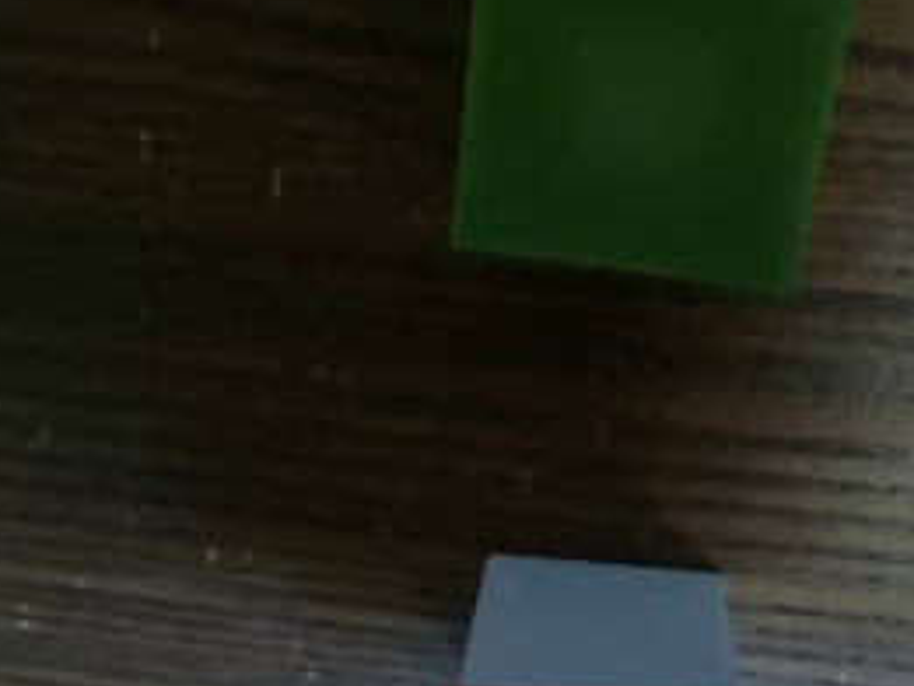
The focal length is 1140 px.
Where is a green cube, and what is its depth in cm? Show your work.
Pixel: (663, 8)
Edge pixels: (471, 61), (832, 109)
Size in the image = √((832 − 471)² + (109 − 61)²) = 364 px
Actual size ≈ 2.5 cm
Distance = focal length × actual size ÷ size in the image = 1140 × 2.5 ÷ 364 = 7.8 cm
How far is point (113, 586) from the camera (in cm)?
12.8
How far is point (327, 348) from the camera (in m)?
0.12
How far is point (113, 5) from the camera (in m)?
0.10
